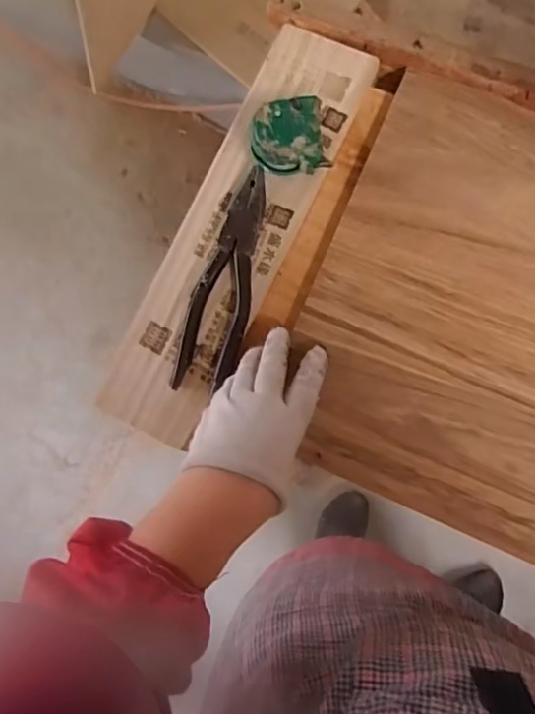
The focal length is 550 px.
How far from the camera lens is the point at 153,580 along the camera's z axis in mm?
325

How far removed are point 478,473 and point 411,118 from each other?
292mm

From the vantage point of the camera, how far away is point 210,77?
47.77 inches

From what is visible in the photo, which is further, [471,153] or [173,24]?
[173,24]

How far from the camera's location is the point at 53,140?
1.178 m

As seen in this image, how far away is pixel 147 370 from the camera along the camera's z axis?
462 mm

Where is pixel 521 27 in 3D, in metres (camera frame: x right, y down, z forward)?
(0.263, -0.341, 0.570)

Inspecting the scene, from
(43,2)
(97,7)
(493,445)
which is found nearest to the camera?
(493,445)

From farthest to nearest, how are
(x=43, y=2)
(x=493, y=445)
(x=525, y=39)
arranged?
(x=43, y=2)
(x=525, y=39)
(x=493, y=445)

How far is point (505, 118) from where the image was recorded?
448mm

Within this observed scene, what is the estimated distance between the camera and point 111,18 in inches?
40.55

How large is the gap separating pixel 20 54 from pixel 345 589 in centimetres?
120.5

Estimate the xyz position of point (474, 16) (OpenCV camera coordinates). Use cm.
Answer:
(21.9, -36.0, 58.2)

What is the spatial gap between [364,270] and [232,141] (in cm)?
15.7

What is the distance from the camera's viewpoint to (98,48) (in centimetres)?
104.7

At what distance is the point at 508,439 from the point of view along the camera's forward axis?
0.425 meters

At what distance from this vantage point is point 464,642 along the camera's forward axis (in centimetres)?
39.0

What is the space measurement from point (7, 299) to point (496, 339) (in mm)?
1115

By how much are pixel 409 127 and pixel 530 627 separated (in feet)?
3.618

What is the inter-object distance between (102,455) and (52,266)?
456mm

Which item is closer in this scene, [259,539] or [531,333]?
[531,333]

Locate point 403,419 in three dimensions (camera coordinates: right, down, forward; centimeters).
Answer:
(10.8, 5.0, 43.8)

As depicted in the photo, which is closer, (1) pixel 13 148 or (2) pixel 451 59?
(2) pixel 451 59
